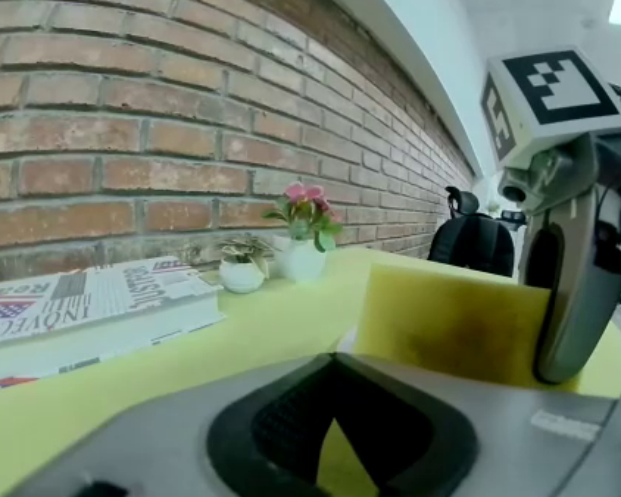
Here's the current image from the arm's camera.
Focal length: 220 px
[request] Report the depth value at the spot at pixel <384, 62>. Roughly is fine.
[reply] Around 625 mm
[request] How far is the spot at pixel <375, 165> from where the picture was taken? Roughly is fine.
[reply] Around 689 mm
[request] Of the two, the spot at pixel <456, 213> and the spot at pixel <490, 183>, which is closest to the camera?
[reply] The spot at pixel <456, 213>
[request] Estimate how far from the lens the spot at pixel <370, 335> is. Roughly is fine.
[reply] Around 134 mm
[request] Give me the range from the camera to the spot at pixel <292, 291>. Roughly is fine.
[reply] Around 303 mm
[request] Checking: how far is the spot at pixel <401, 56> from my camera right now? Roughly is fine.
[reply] Around 591 mm
